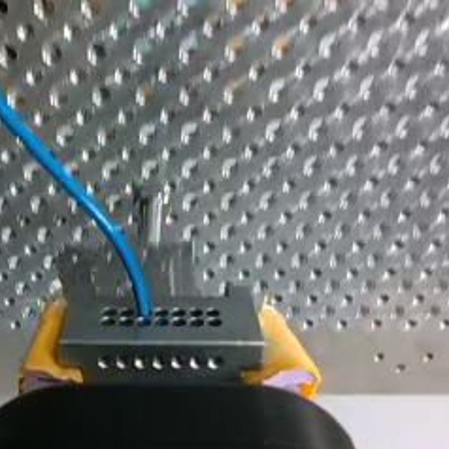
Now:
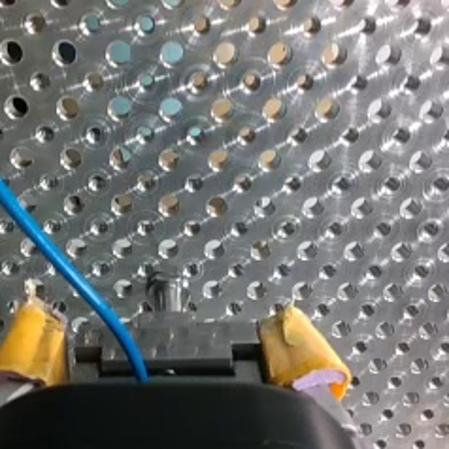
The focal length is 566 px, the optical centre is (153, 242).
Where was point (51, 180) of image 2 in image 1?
[44, 113]
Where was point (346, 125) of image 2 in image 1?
[300, 55]
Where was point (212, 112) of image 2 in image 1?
[179, 48]
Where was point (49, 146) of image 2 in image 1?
[39, 85]
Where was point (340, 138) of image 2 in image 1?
[296, 67]
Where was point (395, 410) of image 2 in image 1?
[354, 295]
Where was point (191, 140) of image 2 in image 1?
[162, 74]
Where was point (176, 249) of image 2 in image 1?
[157, 168]
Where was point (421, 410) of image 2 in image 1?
[377, 294]
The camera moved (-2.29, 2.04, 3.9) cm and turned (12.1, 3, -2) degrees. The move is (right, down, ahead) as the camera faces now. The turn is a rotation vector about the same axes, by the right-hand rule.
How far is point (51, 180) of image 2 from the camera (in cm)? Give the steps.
Same point in image 1: (44, 113)
Lens distortion: small
Without the rotation = (44, 113) rotated by (-12.1, -3, 2) degrees = (19, 230)
Disparity in y = 230 − 180 = 50 px
Pixels from centre = 230 − 242 = -12 px
Depth = (focal length × move down − pixels from centre × move ahead) / disparity = (566 × 2.04 − (-12) × 3.9) / 50 = (1154.64 − (-46.8)) / 50 = 1201.44 / 50 = 24.0 cm
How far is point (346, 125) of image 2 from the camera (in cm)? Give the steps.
Same point in image 1: (300, 55)
Lens distortion: small
Without the rotation = (300, 55) rotated by (-12.1, -3, 2) degrees = (267, 186)
Disparity in x = 267 − 346 = -79 px
Pixels from centre = 267 − 153 = 114 px
Depth = (focal length × move right − pixels from centre × move ahead) / disparity = (566 × (-2.29) − 114 × 3.9) / (-79) = (-1296.14 − 444.6) / (-79) = -1740.74 / (-79) = 22.0 cm
